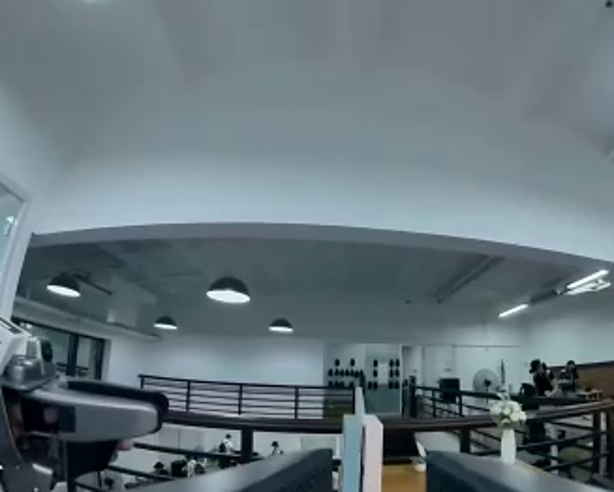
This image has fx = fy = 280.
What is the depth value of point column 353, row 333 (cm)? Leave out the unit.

609.6

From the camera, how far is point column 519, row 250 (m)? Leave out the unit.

1.668

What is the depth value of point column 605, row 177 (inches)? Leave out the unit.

72.7

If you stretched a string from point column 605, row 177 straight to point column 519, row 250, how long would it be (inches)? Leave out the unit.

61.6

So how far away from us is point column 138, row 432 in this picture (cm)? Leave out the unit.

18.2

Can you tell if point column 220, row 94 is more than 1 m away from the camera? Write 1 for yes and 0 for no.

1

